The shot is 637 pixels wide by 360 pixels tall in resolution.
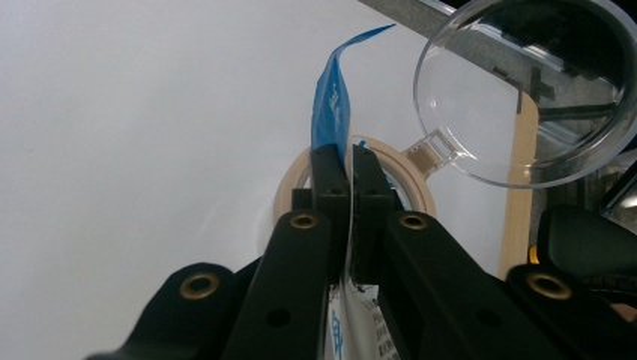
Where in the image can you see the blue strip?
(331, 113)

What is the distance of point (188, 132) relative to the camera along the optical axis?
0.239 m

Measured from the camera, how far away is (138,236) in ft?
0.680

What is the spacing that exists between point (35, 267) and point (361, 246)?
20.4cm

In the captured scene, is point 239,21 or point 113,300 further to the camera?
point 239,21

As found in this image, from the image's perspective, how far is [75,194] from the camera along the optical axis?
20.5 cm

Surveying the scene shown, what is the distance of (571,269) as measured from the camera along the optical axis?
326 mm

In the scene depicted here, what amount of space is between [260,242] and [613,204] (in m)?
1.497

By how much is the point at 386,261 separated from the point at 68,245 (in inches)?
8.09

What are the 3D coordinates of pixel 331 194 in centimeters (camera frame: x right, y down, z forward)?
(0.3, 0.4, 8.9)

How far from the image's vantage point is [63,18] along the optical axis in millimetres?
242

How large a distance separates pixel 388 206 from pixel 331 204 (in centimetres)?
1.5

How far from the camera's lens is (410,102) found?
1.008ft

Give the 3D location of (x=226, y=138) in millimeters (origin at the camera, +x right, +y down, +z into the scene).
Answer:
(-69, -31, 245)

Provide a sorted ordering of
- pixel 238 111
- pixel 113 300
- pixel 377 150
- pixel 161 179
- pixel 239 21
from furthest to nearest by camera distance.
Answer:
pixel 239 21 → pixel 238 111 → pixel 161 179 → pixel 113 300 → pixel 377 150

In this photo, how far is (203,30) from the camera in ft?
0.890

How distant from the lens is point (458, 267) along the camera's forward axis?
64mm

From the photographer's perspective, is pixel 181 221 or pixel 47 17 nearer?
pixel 181 221
